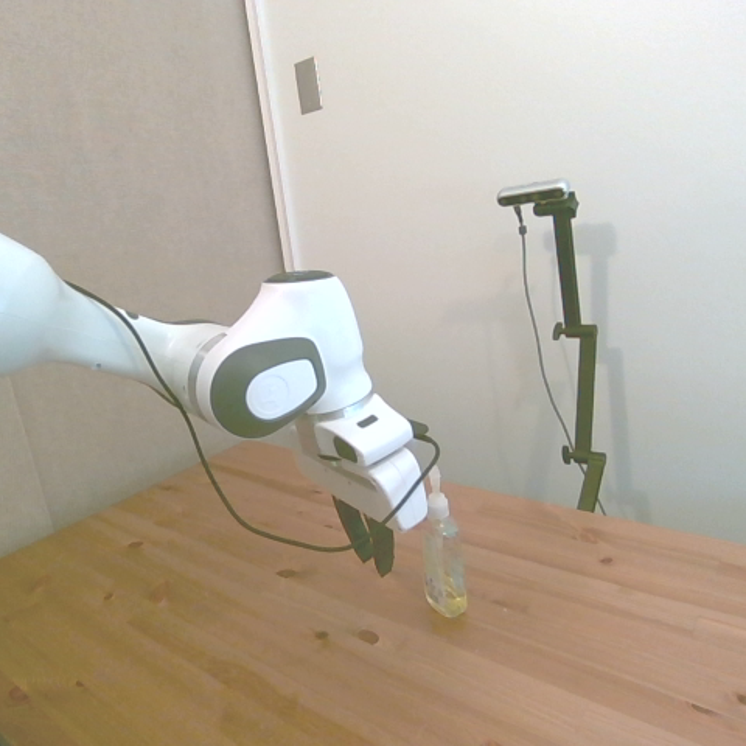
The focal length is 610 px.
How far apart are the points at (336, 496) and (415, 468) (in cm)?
14.6
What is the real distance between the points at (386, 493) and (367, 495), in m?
0.048
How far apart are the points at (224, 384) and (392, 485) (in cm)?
18.2
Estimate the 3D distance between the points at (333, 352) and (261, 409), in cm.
9.1
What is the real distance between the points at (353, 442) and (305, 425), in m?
0.061
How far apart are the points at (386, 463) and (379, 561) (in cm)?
15.6
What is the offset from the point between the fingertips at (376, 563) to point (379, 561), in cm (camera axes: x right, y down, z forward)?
0.1, -1.3, -3.5
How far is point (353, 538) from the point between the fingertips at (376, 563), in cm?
4.0
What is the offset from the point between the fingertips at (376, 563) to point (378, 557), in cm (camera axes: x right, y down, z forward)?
-0.1, -1.8, -3.7
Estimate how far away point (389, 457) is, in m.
0.577
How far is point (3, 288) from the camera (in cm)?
39.8
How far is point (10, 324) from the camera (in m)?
0.404
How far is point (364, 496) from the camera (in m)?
0.619
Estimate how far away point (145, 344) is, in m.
0.581
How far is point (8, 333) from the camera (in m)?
0.406
